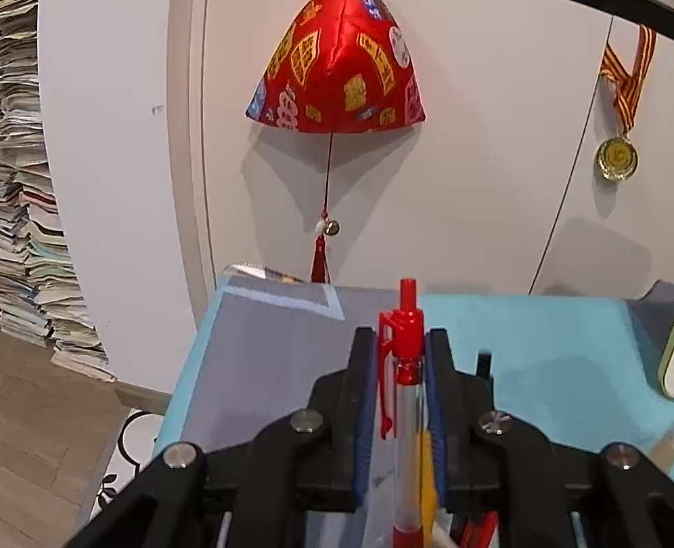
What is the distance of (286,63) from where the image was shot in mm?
367

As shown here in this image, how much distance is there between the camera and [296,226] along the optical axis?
23.80 inches

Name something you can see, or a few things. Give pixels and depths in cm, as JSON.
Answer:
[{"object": "medal", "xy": [618, 158], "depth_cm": 47.0}, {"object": "red click pen", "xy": [404, 405], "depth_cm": 11.8}, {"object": "red ornament", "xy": [340, 66], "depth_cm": 31.4}]

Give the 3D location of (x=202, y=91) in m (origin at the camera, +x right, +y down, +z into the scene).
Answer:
(-0.188, -0.236, 0.497)

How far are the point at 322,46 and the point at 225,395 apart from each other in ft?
0.949

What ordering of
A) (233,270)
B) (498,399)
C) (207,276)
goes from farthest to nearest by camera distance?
1. (207,276)
2. (233,270)
3. (498,399)

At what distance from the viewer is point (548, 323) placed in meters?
0.357

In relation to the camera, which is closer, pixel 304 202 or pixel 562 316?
pixel 562 316

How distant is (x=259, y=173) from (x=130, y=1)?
29.7 centimetres

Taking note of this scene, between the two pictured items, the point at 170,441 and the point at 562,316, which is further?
the point at 562,316

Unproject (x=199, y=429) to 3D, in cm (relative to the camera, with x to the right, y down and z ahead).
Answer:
(-9.4, 10.4, 25.5)

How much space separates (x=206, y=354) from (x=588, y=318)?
0.359m

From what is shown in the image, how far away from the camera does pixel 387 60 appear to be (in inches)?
14.05

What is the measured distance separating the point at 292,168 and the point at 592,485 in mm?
535

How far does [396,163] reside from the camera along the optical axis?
53.3 cm

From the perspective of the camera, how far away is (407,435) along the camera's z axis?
0.118 m

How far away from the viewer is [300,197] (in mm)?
576

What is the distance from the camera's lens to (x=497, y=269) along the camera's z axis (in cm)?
61.9
